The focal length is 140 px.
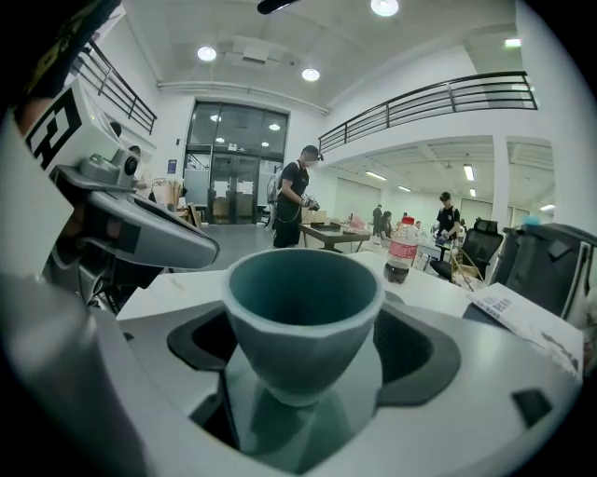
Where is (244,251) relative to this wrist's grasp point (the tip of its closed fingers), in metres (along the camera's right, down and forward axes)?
(-1.079, 0.251, 2.450)

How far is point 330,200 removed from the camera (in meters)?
6.012

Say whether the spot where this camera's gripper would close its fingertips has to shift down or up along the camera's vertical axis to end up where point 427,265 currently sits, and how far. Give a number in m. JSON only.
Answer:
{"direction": "down", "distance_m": 0.543}

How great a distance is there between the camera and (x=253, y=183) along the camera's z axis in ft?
15.987

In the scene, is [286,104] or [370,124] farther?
[286,104]

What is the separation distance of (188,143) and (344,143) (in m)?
5.183

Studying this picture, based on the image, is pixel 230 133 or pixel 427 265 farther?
pixel 230 133

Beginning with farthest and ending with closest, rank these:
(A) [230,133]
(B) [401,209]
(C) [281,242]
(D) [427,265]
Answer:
(B) [401,209]
(A) [230,133]
(D) [427,265]
(C) [281,242]

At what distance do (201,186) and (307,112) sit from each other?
5.007 metres

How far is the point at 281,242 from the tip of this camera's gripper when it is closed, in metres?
1.521

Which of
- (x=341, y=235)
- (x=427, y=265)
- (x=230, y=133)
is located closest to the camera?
(x=341, y=235)

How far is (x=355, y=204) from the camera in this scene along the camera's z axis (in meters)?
6.472

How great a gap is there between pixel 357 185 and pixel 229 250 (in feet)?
20.007

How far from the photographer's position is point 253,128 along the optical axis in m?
4.321

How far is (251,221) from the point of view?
5.182 meters

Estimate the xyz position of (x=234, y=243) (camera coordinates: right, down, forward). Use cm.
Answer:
(-147.4, 18.6, 290.1)

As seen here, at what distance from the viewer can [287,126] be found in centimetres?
465.0

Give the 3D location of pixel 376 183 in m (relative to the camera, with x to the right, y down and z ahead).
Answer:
(3.548, -2.446, 6.048)

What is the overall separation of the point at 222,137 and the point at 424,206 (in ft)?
25.721

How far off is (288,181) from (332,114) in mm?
5338

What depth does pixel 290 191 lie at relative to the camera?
4.452 feet

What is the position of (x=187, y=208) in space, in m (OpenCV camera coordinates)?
(-3.156, -0.747, 3.238)

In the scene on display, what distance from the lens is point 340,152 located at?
3.986 m

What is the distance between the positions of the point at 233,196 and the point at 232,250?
9.700ft

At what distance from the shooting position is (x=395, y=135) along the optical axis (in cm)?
223.5

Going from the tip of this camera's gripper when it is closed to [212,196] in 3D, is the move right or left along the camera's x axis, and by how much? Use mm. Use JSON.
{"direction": "left", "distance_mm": 3139}

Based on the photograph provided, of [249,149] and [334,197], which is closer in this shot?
[249,149]
